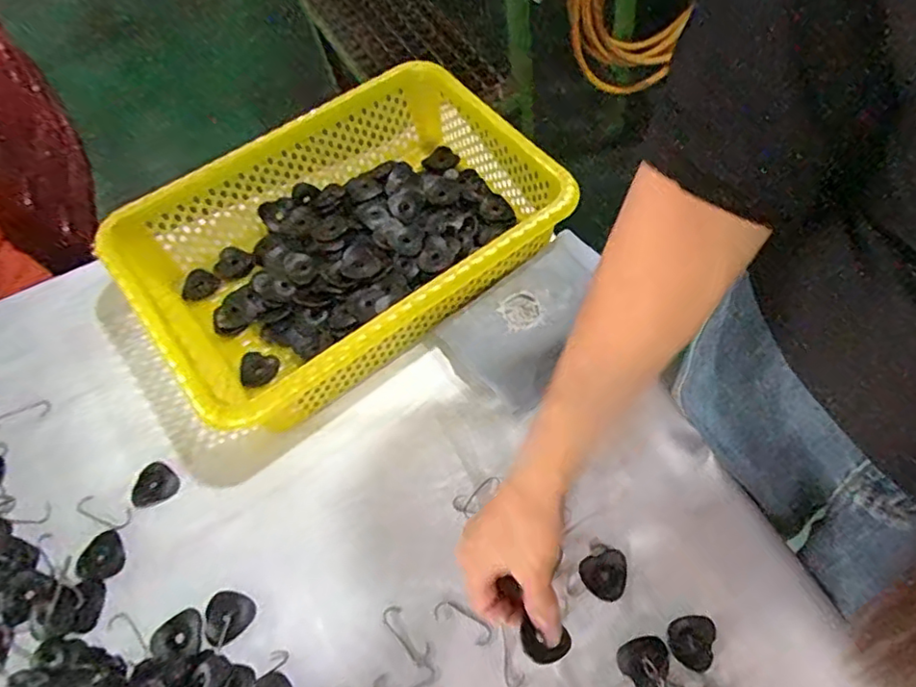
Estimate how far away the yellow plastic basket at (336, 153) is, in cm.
56.6
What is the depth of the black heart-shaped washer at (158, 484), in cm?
50.2
